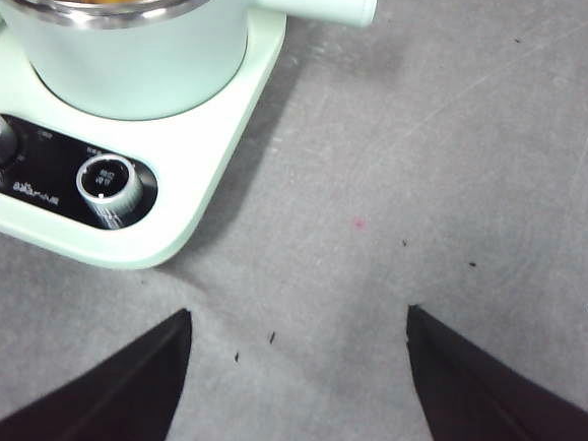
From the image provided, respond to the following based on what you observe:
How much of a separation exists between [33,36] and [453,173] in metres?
0.31

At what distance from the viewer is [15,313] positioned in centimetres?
30.3

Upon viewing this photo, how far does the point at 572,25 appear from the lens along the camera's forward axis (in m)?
0.46

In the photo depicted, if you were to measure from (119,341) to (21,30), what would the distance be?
0.20m

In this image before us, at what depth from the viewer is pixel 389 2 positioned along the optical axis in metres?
0.45

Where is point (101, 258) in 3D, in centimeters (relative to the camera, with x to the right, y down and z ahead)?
(-11.1, 2.2, 26.7)

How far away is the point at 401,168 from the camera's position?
375 millimetres

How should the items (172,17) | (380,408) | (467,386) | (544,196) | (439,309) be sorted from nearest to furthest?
(467,386), (172,17), (380,408), (439,309), (544,196)

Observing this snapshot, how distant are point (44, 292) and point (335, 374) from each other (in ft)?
0.66

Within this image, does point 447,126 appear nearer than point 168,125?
No

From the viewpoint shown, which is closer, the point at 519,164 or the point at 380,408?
the point at 380,408

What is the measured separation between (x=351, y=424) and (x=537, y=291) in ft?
0.56

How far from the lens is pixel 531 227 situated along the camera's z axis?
1.195 feet

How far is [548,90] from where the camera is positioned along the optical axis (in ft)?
1.39

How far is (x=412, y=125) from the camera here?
0.39 m

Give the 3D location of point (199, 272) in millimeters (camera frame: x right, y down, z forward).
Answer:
(-67, 37, 325)

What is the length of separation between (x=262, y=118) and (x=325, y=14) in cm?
11.2

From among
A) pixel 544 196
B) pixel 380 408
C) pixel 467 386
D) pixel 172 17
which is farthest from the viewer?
pixel 544 196

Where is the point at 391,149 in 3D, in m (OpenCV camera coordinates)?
(0.082, -0.059, 0.381)

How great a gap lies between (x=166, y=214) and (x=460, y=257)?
218mm

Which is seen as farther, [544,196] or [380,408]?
[544,196]

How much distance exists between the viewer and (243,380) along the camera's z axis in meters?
0.30

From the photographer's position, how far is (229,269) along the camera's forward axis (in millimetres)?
328
